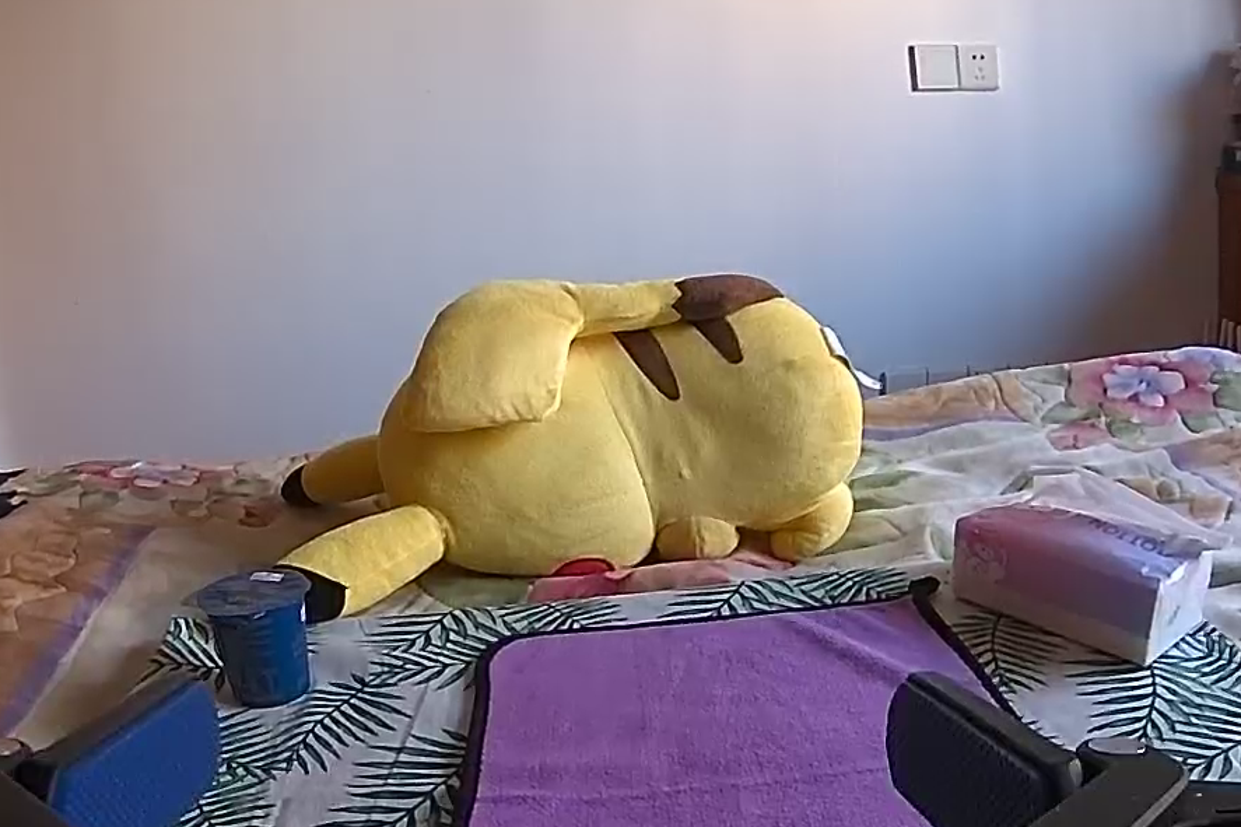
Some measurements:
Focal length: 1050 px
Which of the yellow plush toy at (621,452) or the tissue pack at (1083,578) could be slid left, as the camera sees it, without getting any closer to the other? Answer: the yellow plush toy
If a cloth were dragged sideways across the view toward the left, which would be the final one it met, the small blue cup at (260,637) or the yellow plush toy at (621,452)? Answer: the small blue cup
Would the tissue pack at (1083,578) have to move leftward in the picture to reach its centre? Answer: yes
